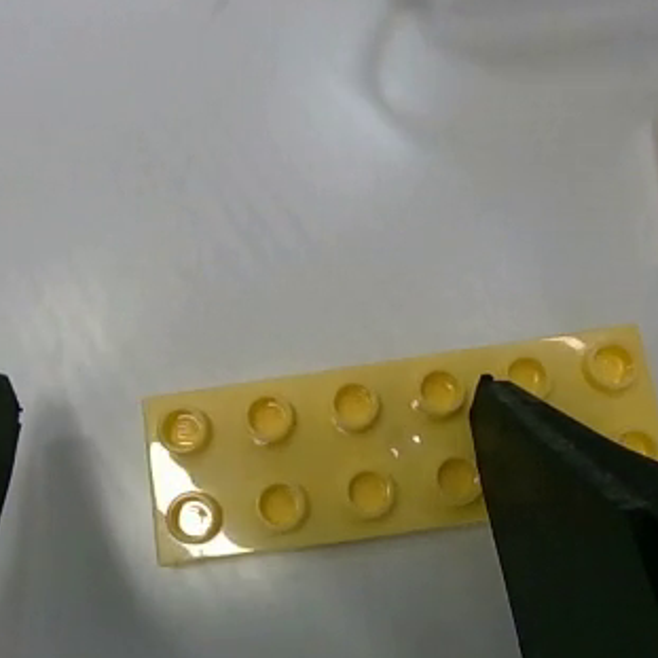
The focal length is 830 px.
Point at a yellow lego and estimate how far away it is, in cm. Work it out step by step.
Location: (339, 455)
Opposite edges: (392, 363), (417, 530)
Size in pixels = √((417 − 392)² + (530 − 363)²) = 169 px
Real size ≈ 3.2 cm
Distance = focal length × real size / size in pixels = 830 × 3.2 / 169 = 15.7 cm
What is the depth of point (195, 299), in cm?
17.3
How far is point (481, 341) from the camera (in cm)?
16.6
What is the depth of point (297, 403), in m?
0.161
